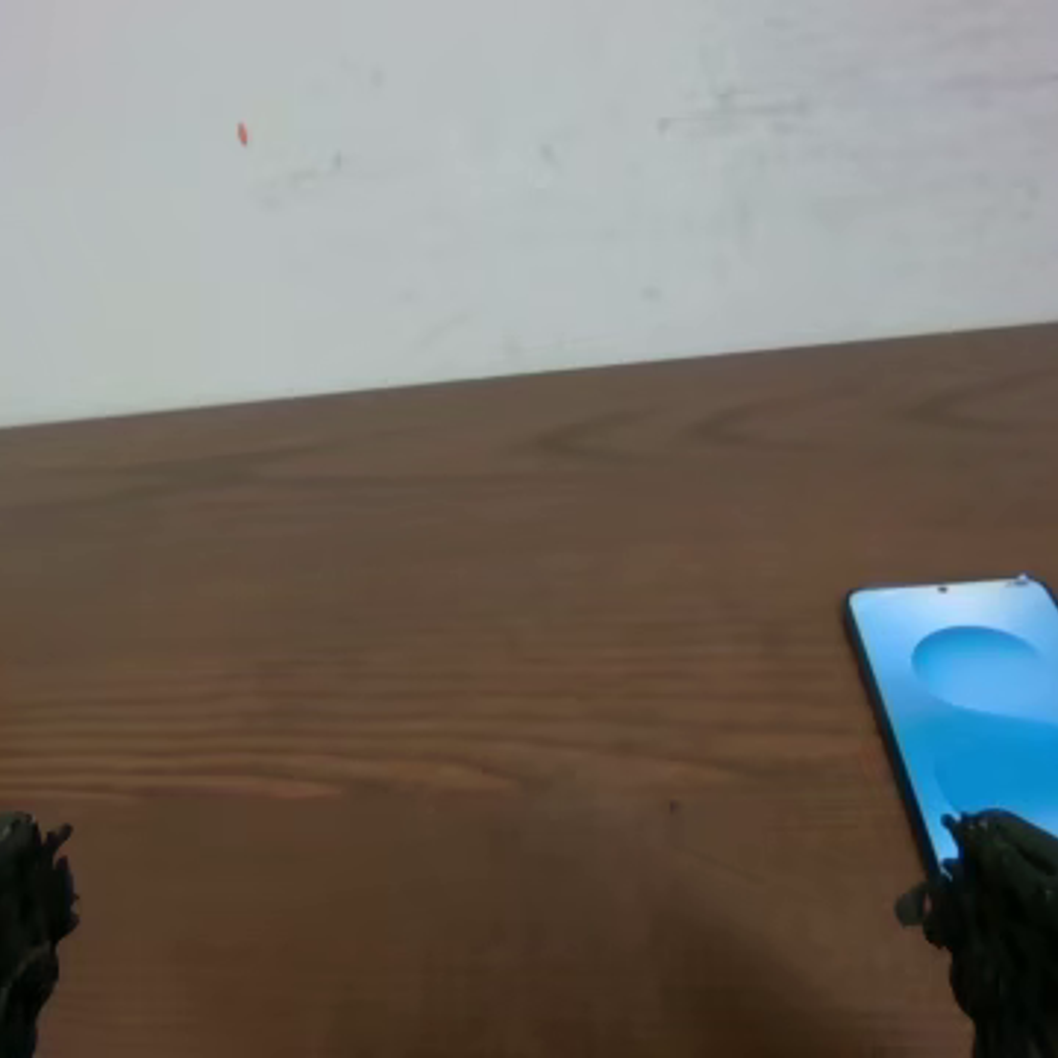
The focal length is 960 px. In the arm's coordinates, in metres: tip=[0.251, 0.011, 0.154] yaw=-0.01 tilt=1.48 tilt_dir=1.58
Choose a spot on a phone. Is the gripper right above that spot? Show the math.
Phone: at (1015, 736)
Spot straight below the gripper: below the image
Gap right in the image ~ 0.147 m
Gap up in the image ~ 0.158 m
Image right, in the arm's axes = (cos(yaw), sin(yaw)) = (cos(-0.01), sin(-0.01)) = (1.000, -0.010)
Image up, in the arm's axes = (-sin(yaw), cos(yaw)) = (0.010, 1.000)
Move = gap right * image right + gap up * image up = 0.147 * (1.000, -0.010) + 0.158 * (0.010, 1.000) = (0.149, 0.157) m
New position = tip + move = (0.251, 0.011) + (0.149, 0.157) = (0.400, 0.168) m
Length of the move = sqrt(0.149**2 + 0.157**2) = 0.216 m
Lined up (within 0.02 m)? 0.216 >= 0.02, so no
